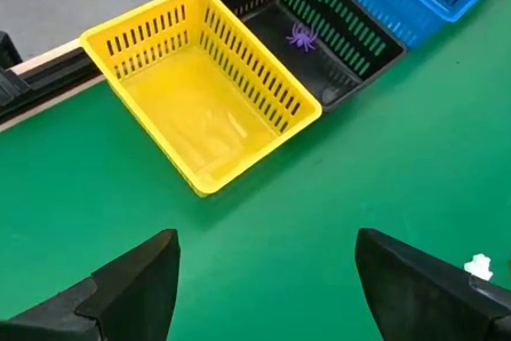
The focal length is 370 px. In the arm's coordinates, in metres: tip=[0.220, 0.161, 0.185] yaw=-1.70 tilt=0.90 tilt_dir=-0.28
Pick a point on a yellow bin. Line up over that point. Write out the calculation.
Yellow bin: at (214, 97)
Where the gripper would land: (203, 337)
Error right in the picture ≈ -0.004 m
Error up in the picture ≈ 0.187 m
Picture right, in the arm's axes = (cos(yaw), sin(yaw)) = (cos(-1.70), sin(-1.70)) = (-0.129, -0.992)
Picture up, in the arm's axes = (-sin(yaw), cos(yaw)) = (0.992, -0.129)
Move = error right * picture right + error up * picture up = -0.004 * (-0.129, -0.992) + 0.187 * (0.992, -0.129) = (0.186, -0.020) m
Target = tip + move = (0.220, 0.161) + (0.186, -0.020) = (0.406, 0.141) m
Distance to move = sqrt(0.186^2 + (-0.020)^2) = 0.187 m
Lined up before moving (within 0.02 m)? 0.187 >= 0.02, so no
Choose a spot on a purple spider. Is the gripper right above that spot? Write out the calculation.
Purple spider: at (303, 37)
Where the gripper would land: (203, 337)
Error right in the picture ≈ 0.080 m
Error up in the picture ≈ 0.271 m
Picture right, in the arm's axes = (cos(yaw), sin(yaw)) = (cos(-1.70), sin(-1.70)) = (-0.129, -0.992)
Picture up, in the arm's axes = (-sin(yaw), cos(yaw)) = (0.992, -0.129)
Move = error right * picture right + error up * picture up = 0.080 * (-0.129, -0.992) + 0.271 * (0.992, -0.129) = (0.259, -0.114) m
Target = tip + move = (0.220, 0.161) + (0.259, -0.114) = (0.479, 0.047) m
Distance to move = sqrt(0.259^2 + (-0.114)^2) = 0.283 m
Lined up (within 0.02 m)? 0.283 >= 0.02, so no
